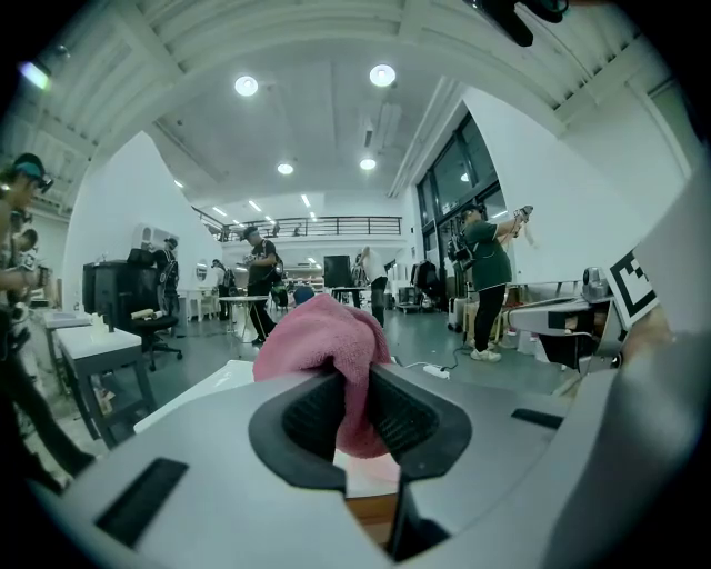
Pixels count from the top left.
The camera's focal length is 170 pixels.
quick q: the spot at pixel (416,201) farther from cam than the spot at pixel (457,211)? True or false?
true
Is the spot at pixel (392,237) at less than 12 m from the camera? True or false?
true
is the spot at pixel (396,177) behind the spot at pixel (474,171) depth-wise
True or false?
true
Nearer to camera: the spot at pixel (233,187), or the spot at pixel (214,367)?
the spot at pixel (214,367)
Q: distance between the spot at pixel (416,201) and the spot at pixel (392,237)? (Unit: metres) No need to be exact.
1.4 m
